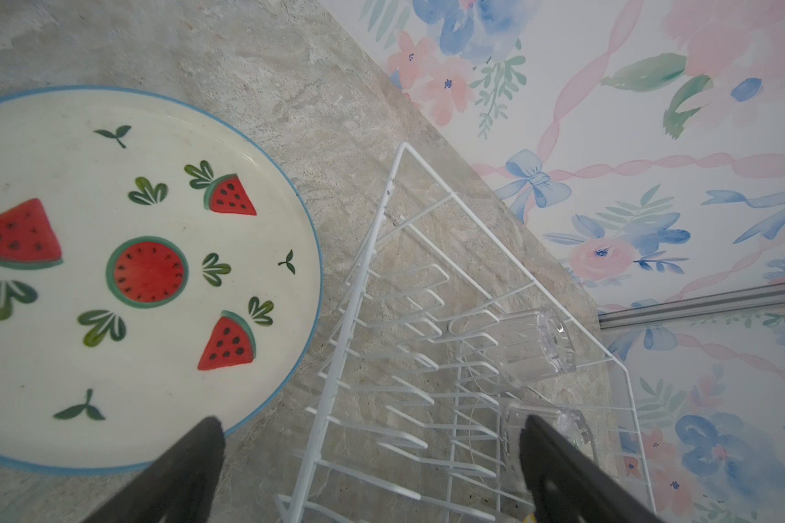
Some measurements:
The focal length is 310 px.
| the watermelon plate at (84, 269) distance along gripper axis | 86 millimeters |
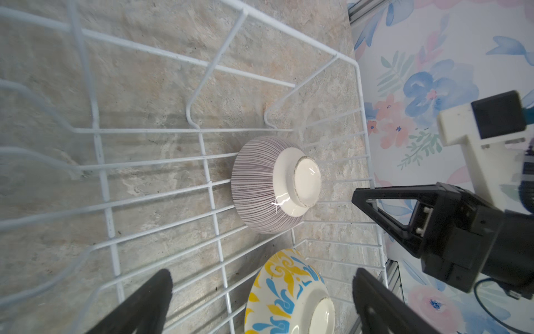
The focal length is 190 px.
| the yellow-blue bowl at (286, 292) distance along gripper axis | 55 millimeters |
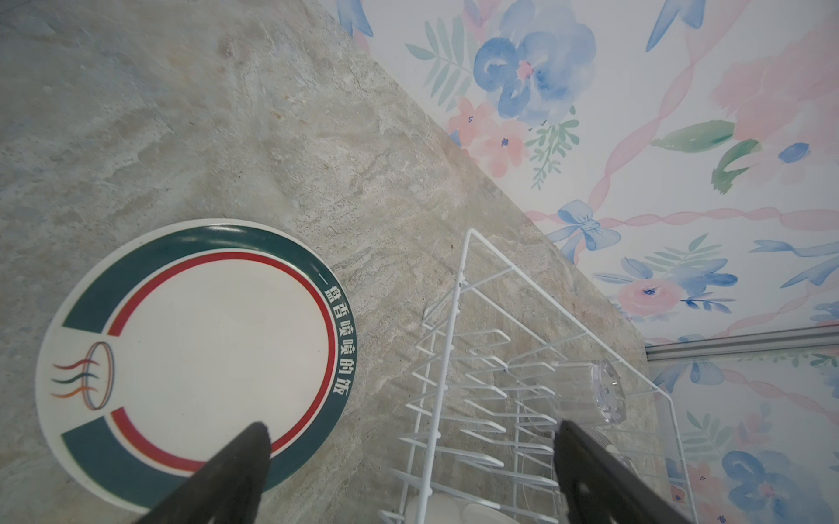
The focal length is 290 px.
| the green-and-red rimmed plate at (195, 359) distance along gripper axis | 96 millimeters |
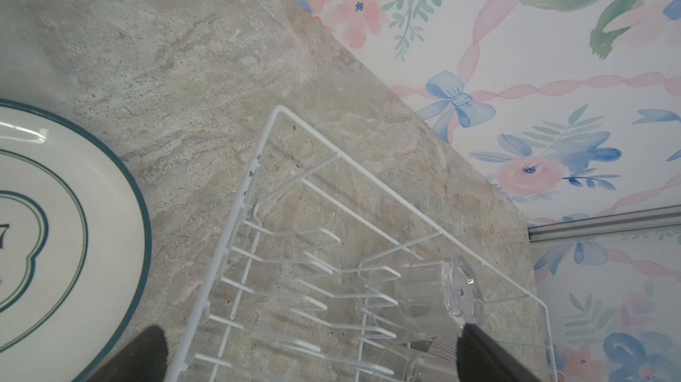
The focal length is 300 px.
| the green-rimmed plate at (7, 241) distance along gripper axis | 86 millimeters |
